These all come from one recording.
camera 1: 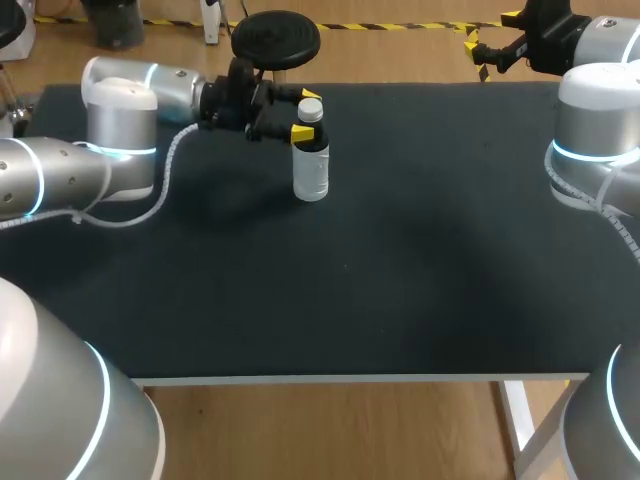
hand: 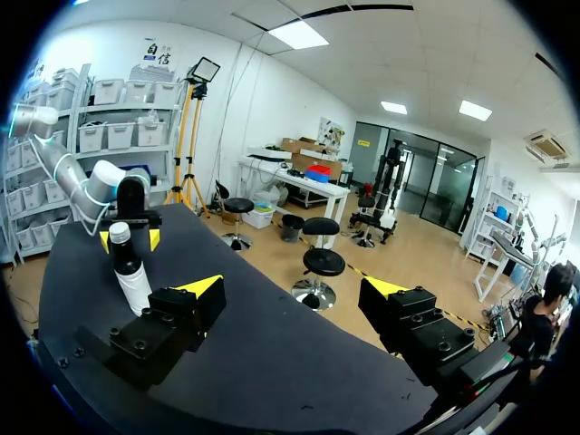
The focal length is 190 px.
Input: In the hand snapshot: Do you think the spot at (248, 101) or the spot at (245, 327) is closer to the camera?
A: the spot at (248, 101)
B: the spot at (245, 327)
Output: B
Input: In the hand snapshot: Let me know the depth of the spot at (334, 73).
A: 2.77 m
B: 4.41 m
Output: A
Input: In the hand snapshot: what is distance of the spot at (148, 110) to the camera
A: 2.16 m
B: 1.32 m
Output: B
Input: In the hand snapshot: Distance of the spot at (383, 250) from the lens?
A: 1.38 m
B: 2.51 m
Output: B
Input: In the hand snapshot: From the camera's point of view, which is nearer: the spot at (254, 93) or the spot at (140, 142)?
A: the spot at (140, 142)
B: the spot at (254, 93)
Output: A
